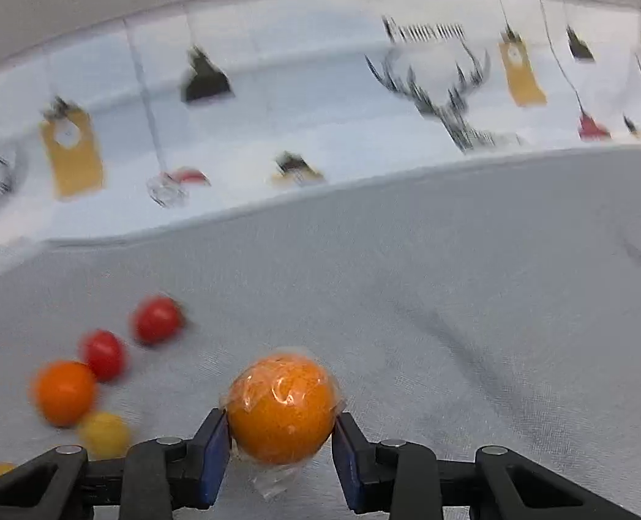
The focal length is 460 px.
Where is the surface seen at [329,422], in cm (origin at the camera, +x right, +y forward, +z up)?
(0.3, 12.3, -4.5)

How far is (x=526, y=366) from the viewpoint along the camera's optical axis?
23.9cm

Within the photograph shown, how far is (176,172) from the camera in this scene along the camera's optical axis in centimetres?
46.0

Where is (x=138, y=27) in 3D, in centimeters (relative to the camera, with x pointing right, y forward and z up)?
(-19.2, 43.1, 26.2)

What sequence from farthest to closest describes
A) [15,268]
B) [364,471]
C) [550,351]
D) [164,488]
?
[15,268], [550,351], [364,471], [164,488]

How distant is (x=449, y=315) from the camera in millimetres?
280

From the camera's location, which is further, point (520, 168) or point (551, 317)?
point (520, 168)

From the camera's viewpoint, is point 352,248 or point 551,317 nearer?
point 551,317

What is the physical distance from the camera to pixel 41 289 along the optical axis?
0.315 metres

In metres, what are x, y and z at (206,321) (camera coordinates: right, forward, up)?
(-0.072, 0.283, -0.038)

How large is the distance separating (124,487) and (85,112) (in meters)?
0.480

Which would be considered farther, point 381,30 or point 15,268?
point 381,30

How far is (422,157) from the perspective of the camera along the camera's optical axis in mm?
497

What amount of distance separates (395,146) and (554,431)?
382 mm

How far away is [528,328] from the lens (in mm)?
265

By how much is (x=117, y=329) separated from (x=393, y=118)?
1.350 feet

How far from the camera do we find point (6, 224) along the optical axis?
1.359 ft

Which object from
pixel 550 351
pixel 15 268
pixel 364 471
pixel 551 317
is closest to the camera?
pixel 364 471

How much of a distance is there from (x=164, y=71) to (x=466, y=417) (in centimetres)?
44.9

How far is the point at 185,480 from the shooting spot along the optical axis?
84mm

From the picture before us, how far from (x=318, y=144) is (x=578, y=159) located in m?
0.335

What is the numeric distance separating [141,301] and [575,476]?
28.7cm

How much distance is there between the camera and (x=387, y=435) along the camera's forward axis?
0.207m
